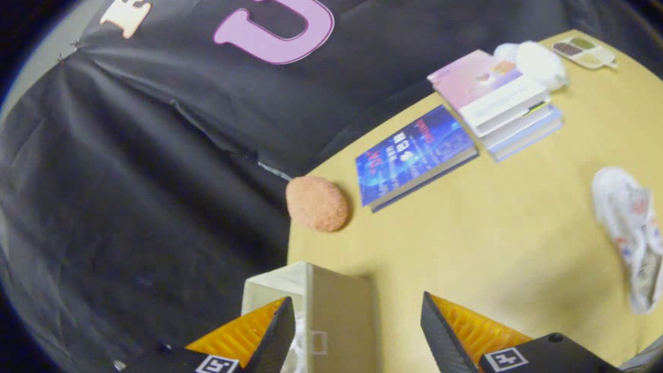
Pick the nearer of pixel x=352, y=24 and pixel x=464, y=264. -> Pixel x=464, y=264.
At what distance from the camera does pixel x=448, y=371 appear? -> 7.1 cm.
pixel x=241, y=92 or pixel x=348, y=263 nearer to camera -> Pixel x=348, y=263.
